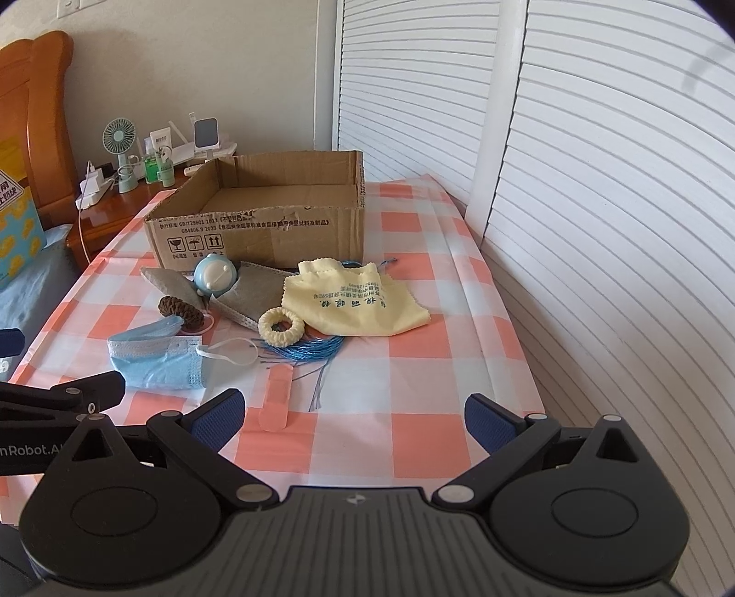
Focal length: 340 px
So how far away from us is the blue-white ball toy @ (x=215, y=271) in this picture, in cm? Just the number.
31.5
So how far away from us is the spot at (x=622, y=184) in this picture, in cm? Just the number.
25.2
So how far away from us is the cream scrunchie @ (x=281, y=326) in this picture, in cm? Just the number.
31.4
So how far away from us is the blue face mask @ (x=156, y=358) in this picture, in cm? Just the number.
23.7
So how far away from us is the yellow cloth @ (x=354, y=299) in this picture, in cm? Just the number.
32.0
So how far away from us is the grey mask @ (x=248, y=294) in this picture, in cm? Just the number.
32.1
